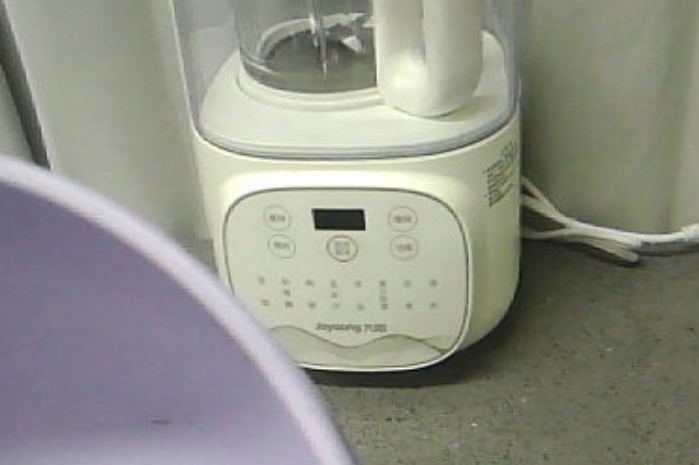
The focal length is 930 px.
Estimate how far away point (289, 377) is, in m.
0.109
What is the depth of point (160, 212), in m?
0.771
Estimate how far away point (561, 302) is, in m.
0.670
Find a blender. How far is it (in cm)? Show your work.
Location: (355, 135)
Endpoints: (197, 154), (518, 154)
Size in pixels = 518 - 197 = 321 px
Actual size ≈ 18.9 cm
Depth = focal length * actual size / size in pixels = 930 * 18.9 / 321 = 54.8 cm
